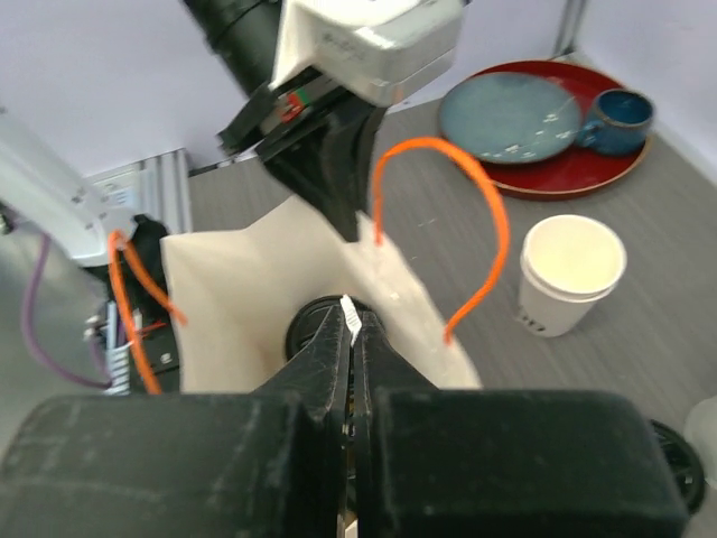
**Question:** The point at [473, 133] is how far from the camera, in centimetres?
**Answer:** Looks like 67.1 cm.

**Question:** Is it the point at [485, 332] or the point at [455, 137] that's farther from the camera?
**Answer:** It's the point at [455, 137].

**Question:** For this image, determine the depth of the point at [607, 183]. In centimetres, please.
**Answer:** 57.3 cm or so.

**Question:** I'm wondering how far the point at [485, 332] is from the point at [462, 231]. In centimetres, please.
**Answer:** Close to 15.0 cm.

